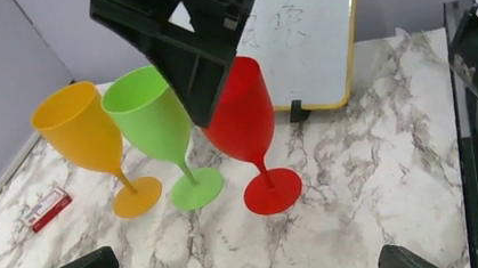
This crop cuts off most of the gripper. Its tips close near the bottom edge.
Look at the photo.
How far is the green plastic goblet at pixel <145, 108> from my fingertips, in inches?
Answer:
The distance from the fingertips to the green plastic goblet at pixel <145, 108> is 13.6 inches.
